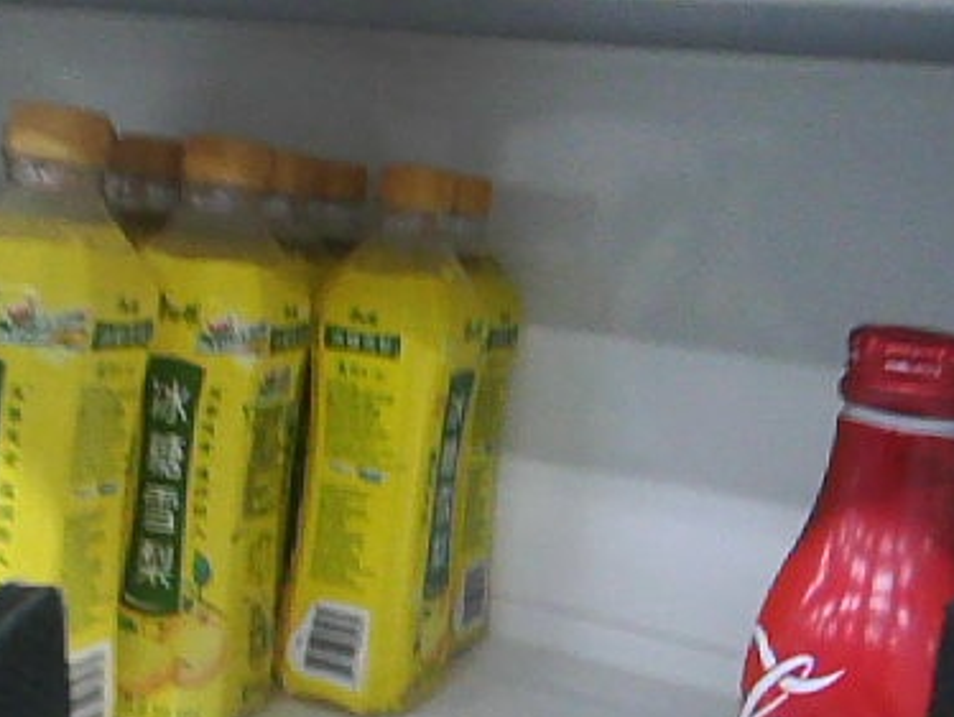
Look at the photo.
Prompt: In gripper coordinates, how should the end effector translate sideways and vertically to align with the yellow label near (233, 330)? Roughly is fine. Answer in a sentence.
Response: Move the gripper 0.09 metres left and 0.08 metres down.

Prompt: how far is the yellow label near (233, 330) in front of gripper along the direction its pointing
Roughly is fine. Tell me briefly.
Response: Something like 0.31 metres.

